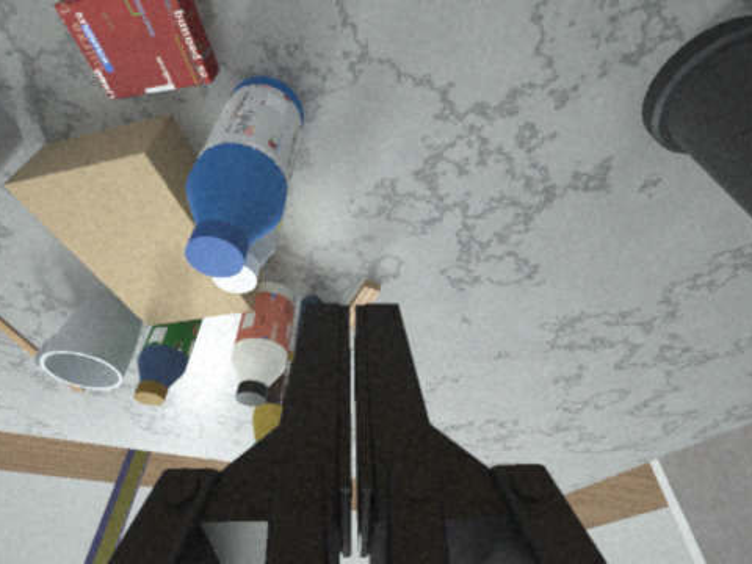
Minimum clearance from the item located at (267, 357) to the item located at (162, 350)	0.056 meters
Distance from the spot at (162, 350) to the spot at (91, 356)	0.085 meters
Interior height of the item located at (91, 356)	0.074 meters
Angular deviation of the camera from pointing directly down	47°
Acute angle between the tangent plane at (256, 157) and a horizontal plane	89°
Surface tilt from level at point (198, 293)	0°
